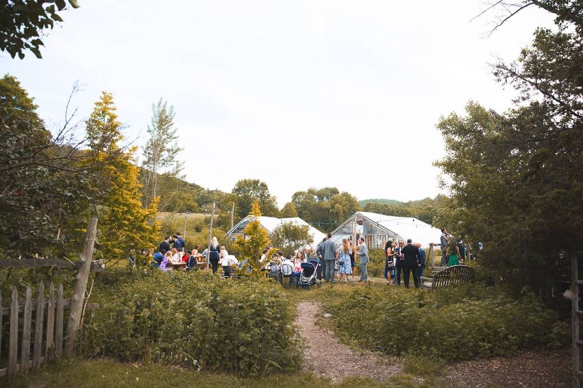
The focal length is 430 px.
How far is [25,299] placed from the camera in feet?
15.1

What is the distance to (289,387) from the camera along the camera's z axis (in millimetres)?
4570

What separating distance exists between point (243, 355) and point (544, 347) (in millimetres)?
4084

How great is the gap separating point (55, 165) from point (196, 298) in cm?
283

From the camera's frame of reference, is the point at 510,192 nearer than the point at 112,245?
Yes

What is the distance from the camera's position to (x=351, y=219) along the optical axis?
33.3 meters

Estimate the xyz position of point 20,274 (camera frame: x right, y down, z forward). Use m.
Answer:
(-4.39, 1.30, 6.95)

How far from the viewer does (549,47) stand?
6105mm

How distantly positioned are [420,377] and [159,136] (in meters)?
28.4

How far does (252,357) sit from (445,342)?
99.4 inches

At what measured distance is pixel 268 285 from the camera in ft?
24.8

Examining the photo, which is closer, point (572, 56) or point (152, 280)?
point (572, 56)

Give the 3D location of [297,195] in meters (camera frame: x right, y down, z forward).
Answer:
(1.14, 0.27, 76.75)

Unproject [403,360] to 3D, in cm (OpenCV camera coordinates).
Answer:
(145, 216, 556)

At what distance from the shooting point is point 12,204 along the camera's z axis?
4871mm

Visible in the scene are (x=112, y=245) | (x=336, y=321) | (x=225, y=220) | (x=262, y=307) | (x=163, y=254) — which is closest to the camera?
(x=262, y=307)

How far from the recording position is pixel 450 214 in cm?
1512

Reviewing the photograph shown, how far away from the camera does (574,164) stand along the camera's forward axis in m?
5.40

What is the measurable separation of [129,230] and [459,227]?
7796 millimetres

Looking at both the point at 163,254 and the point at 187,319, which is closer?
the point at 187,319

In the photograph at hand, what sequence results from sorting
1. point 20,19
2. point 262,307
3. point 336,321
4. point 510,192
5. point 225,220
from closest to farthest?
point 20,19 < point 262,307 < point 510,192 < point 336,321 < point 225,220

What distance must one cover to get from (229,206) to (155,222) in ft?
121

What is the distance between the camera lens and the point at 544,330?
599cm
